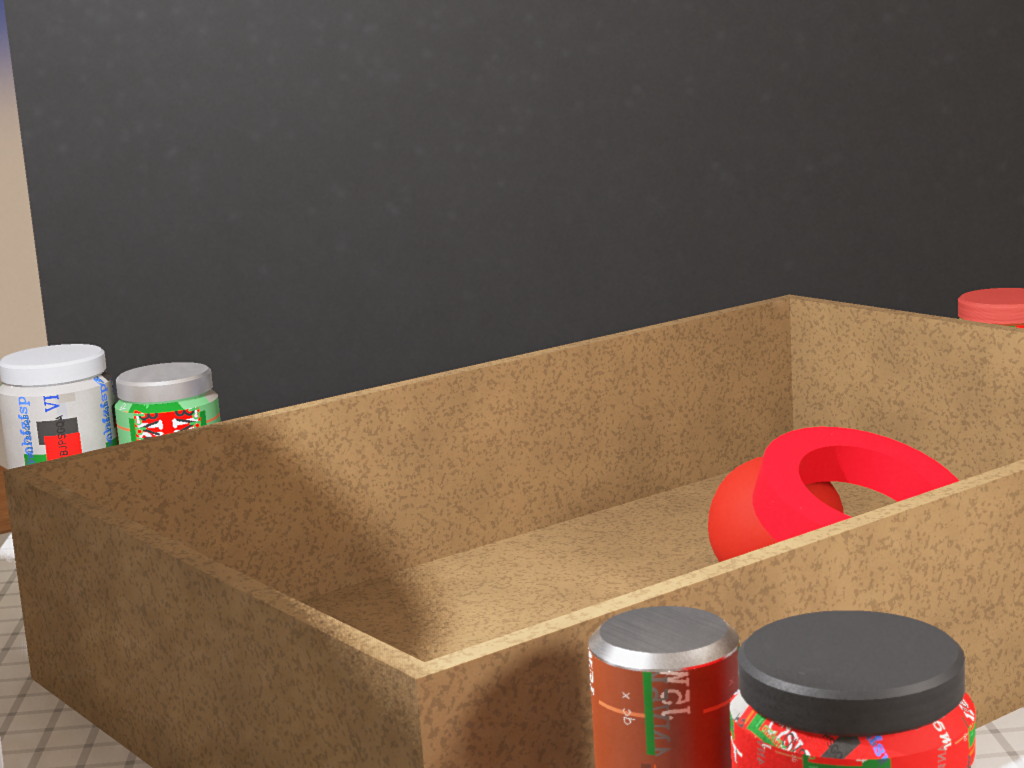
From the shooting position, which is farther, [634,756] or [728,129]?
[728,129]

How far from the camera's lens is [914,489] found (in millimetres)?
953

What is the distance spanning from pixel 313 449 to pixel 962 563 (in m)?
0.406

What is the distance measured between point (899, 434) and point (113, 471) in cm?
54.6

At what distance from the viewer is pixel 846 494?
1176mm

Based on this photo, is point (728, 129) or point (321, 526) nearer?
point (321, 526)

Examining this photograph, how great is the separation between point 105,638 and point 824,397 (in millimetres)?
594

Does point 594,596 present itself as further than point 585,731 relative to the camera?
Yes

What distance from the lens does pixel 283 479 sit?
3.350 ft

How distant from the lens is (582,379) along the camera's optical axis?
3.771 feet

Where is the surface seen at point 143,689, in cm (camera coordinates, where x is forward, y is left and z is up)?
(82.4, 17.6, -14.6)

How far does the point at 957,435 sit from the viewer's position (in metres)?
1.155

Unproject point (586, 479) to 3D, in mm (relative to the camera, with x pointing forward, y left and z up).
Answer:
(1164, -50, -64)

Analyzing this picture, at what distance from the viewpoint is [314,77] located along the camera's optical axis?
140.8 cm

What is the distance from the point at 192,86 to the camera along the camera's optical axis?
1.403 m

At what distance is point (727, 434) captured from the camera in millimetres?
1239

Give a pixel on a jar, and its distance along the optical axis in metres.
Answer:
(851,695), 0.522 metres

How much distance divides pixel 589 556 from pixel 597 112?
1.573ft
